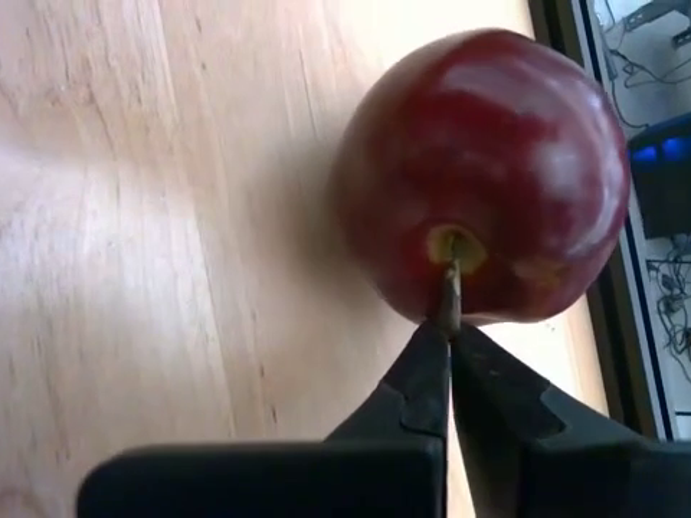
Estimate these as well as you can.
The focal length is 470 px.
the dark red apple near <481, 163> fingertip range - 4.1 centimetres
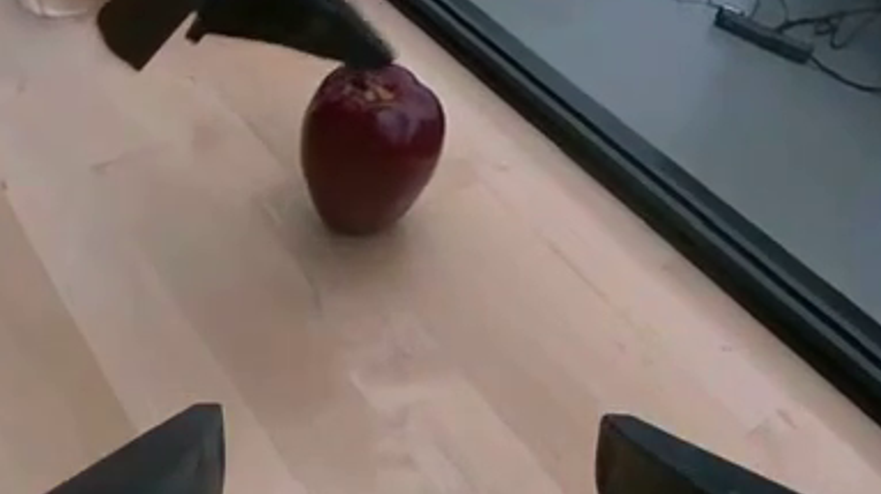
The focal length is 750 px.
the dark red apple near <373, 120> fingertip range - 25.3 centimetres
